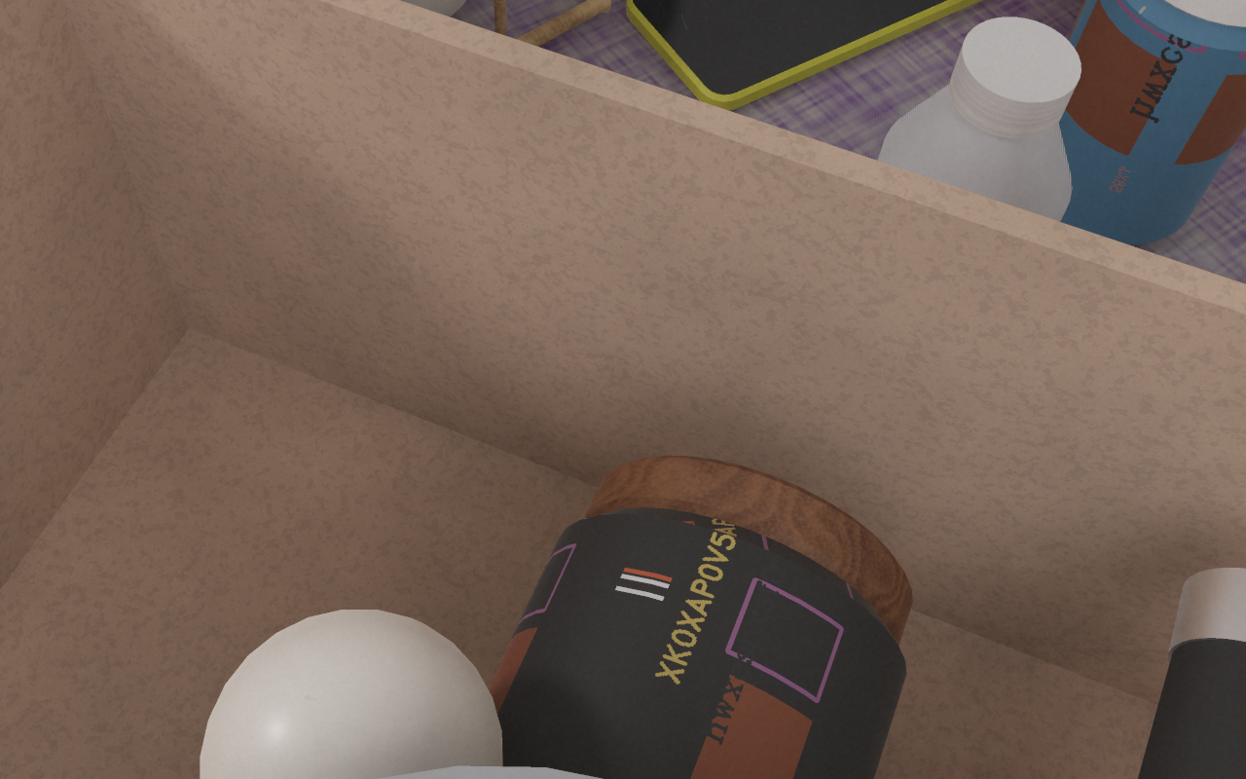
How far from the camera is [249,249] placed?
0.386 m

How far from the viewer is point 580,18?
0.526m

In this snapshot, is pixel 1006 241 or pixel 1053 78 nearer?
pixel 1006 241

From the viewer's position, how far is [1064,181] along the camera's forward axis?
1.197 ft

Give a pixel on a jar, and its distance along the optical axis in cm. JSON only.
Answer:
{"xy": [707, 634], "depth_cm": 27.9}

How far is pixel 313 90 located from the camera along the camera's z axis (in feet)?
1.035

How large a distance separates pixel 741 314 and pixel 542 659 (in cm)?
9.3

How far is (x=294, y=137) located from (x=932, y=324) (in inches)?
6.32

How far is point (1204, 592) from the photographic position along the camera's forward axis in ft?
0.946

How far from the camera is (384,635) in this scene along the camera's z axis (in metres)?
0.250

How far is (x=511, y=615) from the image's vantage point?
396 mm

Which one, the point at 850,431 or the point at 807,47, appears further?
the point at 807,47

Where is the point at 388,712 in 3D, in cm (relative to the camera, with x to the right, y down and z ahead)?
(-4.1, 5.7, 23.8)

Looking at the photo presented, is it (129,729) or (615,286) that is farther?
(129,729)

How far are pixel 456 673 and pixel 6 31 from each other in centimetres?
18.4

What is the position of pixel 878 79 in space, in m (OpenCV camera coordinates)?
(0.099, -0.120, 0.525)

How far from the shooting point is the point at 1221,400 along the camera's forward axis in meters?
0.280

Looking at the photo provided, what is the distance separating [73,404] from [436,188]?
14.2cm
